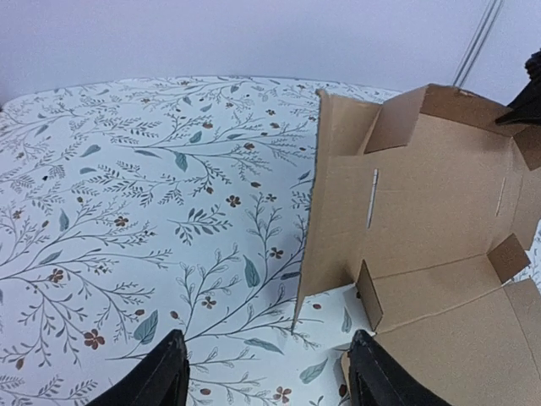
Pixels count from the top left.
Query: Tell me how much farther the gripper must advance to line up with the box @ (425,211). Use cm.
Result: 18.5 cm.
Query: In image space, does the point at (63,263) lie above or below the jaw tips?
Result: Above.
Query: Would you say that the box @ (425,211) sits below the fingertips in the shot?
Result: No.
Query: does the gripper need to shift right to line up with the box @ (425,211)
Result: Yes.
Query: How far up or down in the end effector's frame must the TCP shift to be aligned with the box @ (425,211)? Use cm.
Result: 4.3 cm down.
